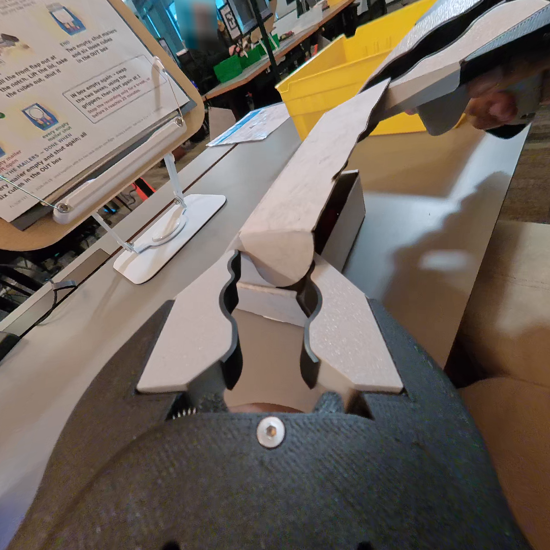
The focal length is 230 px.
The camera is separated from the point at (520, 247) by 24.8 cm.
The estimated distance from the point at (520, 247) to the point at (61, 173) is 51.9 cm.
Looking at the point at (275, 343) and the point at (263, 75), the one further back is the point at (263, 75).
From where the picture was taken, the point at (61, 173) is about 26.7 cm away.
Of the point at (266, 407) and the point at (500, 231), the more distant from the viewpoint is the point at (500, 231).
